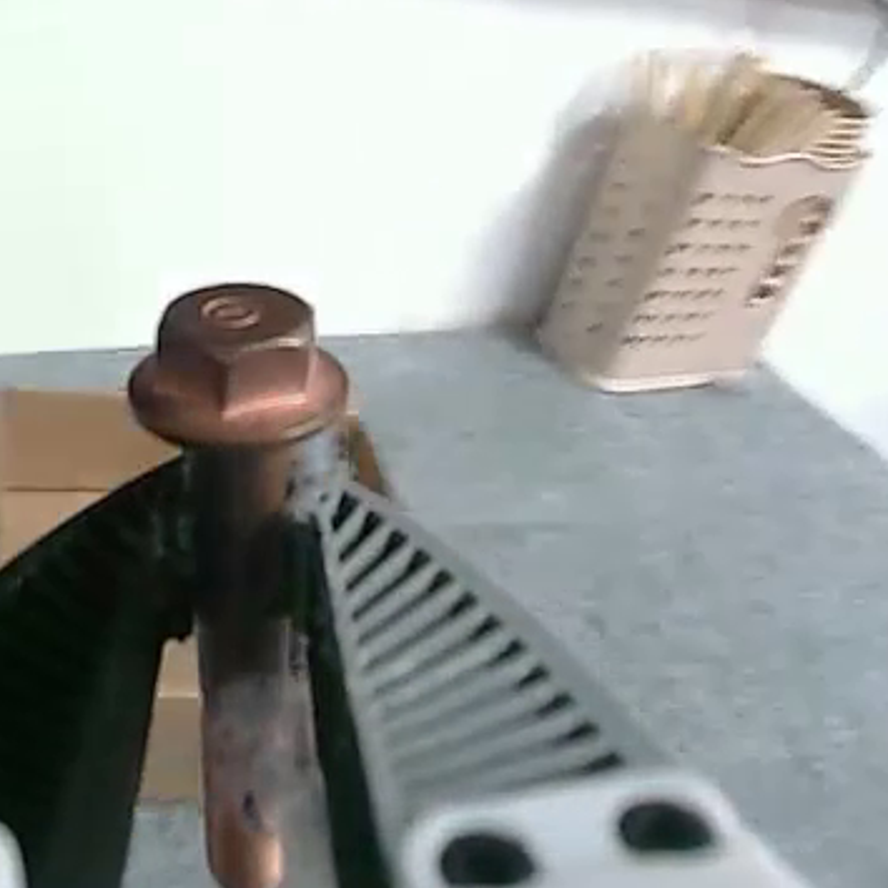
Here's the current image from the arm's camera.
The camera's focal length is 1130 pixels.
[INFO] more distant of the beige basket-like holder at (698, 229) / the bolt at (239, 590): the beige basket-like holder
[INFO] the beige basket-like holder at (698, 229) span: 21.0 centimetres
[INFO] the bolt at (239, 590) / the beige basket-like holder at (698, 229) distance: 57.0 centimetres
